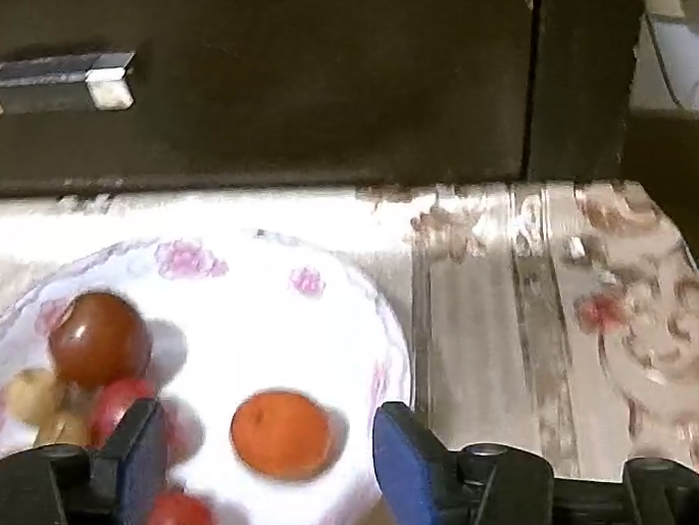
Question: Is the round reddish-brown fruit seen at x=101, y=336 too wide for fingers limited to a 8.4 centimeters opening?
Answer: no

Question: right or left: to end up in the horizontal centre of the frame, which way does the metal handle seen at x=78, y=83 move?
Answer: right

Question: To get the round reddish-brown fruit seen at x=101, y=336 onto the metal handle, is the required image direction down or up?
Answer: up

